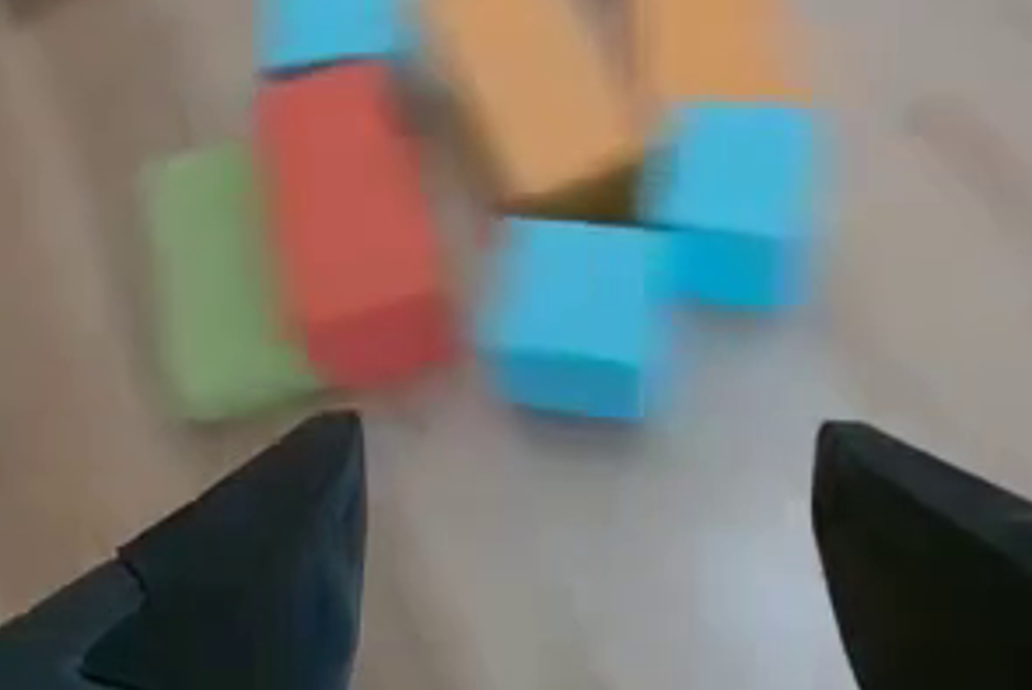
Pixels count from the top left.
Q: Would a robot that believes the orange block @ column 526, row 71 is further right than the red block @ column 355, row 232 in this view be mistaken?
A: No
Q: If the red block @ column 355, row 232 must end up exactly halfway across the photo, which way does it travel, left or right?
A: Right
